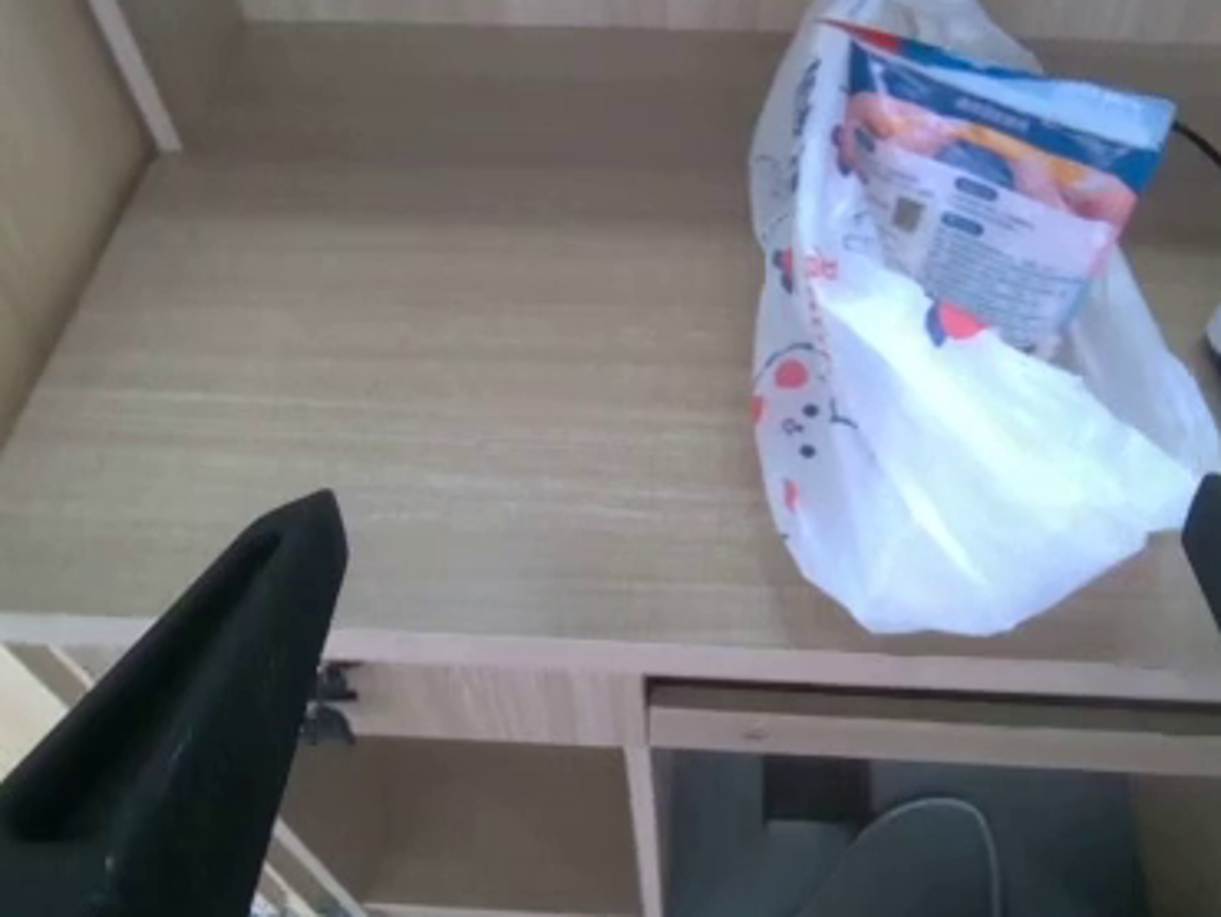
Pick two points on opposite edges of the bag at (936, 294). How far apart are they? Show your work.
Real size: about 16.8 cm
Edges: (755, 321), (1128, 267)
Size in pixels = sqrt((1128 - 755)^2 + (321 - 267)^2) = 377 px
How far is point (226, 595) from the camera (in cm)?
10.8
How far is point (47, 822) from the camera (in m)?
0.085
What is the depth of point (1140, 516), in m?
0.376
